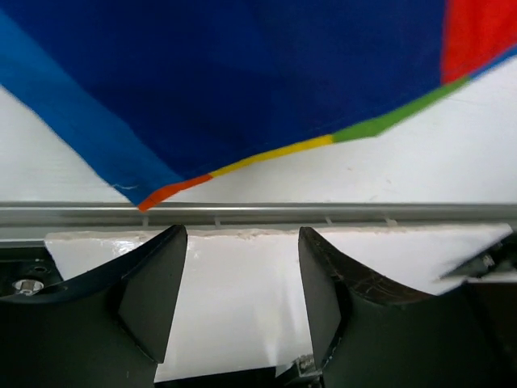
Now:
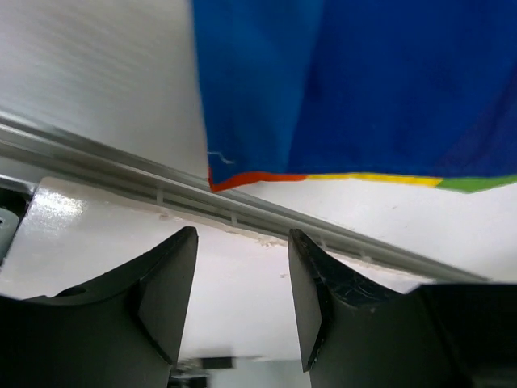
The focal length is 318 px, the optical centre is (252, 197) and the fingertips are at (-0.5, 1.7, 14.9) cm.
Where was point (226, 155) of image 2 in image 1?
[125, 184]
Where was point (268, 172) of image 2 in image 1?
[177, 183]
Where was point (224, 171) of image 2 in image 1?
[136, 194]
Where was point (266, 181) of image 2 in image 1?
[184, 189]
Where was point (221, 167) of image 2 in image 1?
[130, 193]
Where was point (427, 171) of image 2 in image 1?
[309, 134]
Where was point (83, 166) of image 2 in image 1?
[78, 216]
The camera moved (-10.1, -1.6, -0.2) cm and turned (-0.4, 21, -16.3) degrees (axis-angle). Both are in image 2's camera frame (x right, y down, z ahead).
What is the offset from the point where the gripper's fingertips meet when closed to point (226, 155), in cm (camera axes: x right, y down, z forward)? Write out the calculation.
In image 1: (125, 184)
Lens distortion: small
Corrected for the turn = (125, 184) rotated by (0.4, -21, 16.3) degrees = (-28, 114)
Parallax in x = -28 − 226 = -254 px
Pixels from centre = -28 − 252 = -280 px
Depth = (focal length × move right − pixels from centre × move ahead) ÷ parallax = (318 × (-10.1) − (-280) × (-0.2)) ÷ (-254) = (-3211.8 − 56) ÷ (-254) = -3267.8 ÷ (-254) = 12.9 cm
Right of the camera = (x − centre x) × depth ÷ focal length = (226 − 252) × 12.9 ÷ 318 = -1.1 cm
Down from the camera = (y − centre y) × depth ÷ focal length = (155 − 197) × 12.9 ÷ 318 = -1.7 cm
From the fingertips = (right, down, depth) − fingertips = (-1.1, -1.7, 12.9) − (-0.5, 1.7, 14.9) = (-0.6, -3.4, -2.0) cm
Would closing now pinch that exact spot? no
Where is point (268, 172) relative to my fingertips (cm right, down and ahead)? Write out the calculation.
In image 1: (177, 183)
Lens distortion: small
Corrected for the turn = (177, 183) rotated by (0.4, -21, 16.3) degrees = (46, 136)
Parallax in x = 46 − 268 = -222 px
Pixels from centre = 46 − 252 = -206 px
Depth = (focal length × move right − pixels from centre × move ahead) ÷ parallax = (318 × (-10.1) − (-206) × (-0.2)) ÷ (-222) = (-3211.8 − 41.2) ÷ (-222) = -3253 ÷ (-222) = 14.7 cm
Right of the camera = (x − centre x) × depth ÷ focal length = (268 − 252) × 14.7 ÷ 318 = 0.7 cm
Down from the camera = (y − centre y) × depth ÷ focal length = (172 − 197) × 14.7 ÷ 318 = -1.2 cm
From the fingertips = (right, down, depth) − fingertips = (0.7, -1.2, 14.7) − (-0.5, 1.7, 14.9) = (1.2, -2.9, -0.2) cm
Would closing now pinch that exact spot? no
